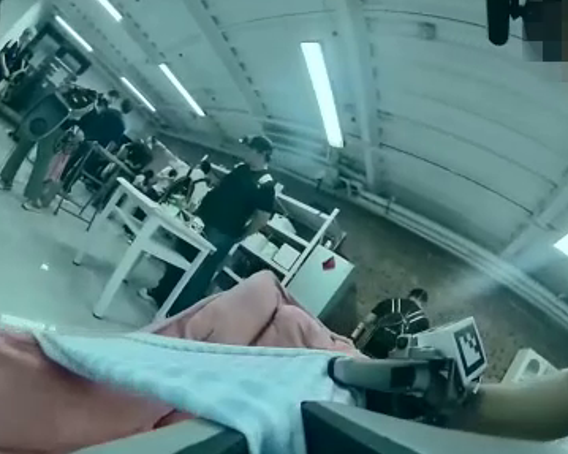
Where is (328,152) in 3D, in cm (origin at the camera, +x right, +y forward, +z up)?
(61.2, 338.9, 105.9)

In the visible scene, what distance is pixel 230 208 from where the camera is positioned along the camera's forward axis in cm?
196.8

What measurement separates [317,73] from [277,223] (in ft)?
6.019

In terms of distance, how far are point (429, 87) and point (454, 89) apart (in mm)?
227

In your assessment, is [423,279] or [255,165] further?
[423,279]

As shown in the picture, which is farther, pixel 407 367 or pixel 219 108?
pixel 219 108

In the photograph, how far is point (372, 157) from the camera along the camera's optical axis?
289.7 centimetres

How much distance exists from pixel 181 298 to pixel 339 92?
266.8 cm

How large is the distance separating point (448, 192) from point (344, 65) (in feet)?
6.027

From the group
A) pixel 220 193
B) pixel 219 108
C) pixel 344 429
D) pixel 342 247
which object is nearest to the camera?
pixel 344 429

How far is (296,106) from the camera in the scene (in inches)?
130.66

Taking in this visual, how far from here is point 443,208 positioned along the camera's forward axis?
2.872 m

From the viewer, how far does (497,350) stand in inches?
79.51

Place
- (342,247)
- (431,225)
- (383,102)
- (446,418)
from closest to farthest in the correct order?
1. (446,418)
2. (383,102)
3. (431,225)
4. (342,247)

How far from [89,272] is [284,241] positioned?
237.0 centimetres

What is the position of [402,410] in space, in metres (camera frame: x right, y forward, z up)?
(0.128, 0.188, -0.188)

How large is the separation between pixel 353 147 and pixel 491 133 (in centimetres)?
177.3

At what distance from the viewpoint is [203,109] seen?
14.853ft

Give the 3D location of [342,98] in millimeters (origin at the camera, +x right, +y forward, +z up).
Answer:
(646, 2652, 1482)

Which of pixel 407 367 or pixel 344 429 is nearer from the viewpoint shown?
pixel 344 429

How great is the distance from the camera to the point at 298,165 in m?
4.074

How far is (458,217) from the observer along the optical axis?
9.144ft

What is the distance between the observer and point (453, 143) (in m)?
2.093
